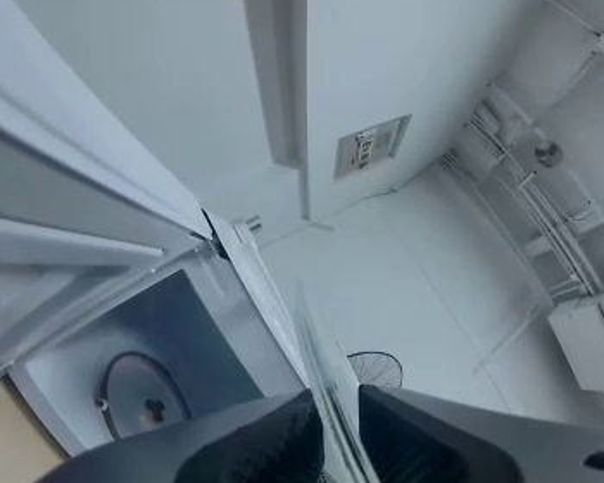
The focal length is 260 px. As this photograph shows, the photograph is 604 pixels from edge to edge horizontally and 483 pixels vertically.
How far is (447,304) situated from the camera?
1.852 meters

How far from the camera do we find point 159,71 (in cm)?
78.2

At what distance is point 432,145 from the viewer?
195.2cm

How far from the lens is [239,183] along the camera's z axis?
1.480m

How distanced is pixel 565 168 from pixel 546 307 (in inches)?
51.89

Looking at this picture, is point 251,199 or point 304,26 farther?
point 251,199

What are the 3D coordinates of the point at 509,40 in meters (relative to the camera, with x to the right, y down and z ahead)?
(1.264, -1.317, 1.110)

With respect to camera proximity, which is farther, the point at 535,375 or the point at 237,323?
the point at 535,375

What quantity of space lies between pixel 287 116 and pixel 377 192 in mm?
1205

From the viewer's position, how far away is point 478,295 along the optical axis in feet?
6.074

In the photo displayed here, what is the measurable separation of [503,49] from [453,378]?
2.391 meters

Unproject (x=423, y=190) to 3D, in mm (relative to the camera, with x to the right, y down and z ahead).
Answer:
(1119, -486, 2235)

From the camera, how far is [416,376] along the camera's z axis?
167.5cm

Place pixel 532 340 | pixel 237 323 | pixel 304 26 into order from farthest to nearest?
1. pixel 532 340
2. pixel 304 26
3. pixel 237 323

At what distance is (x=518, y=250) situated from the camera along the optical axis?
1.884m

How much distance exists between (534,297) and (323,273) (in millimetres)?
1943

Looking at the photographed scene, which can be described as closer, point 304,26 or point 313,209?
point 304,26

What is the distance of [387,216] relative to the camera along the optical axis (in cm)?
216.0

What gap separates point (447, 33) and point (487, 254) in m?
1.802

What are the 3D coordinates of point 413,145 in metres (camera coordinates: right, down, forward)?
(0.829, -0.741, 1.809)

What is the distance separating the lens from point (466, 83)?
139.3 centimetres

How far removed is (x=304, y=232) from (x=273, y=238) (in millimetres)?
258

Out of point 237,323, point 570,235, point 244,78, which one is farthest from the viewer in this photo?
point 570,235
